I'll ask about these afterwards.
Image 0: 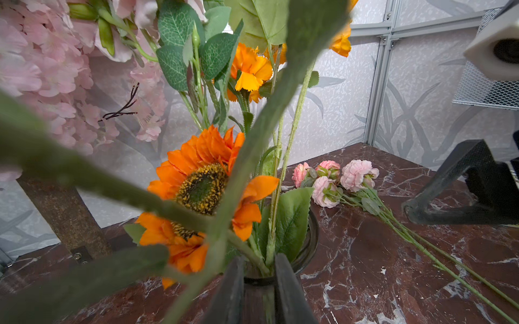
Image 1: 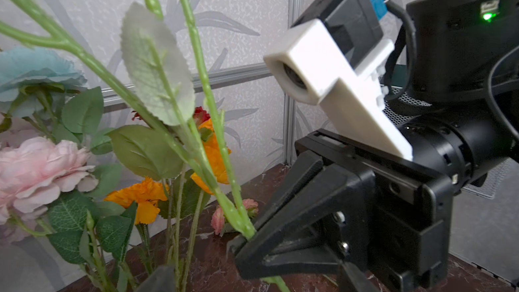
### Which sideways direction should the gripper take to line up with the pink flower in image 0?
right

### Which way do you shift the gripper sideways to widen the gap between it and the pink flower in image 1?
right

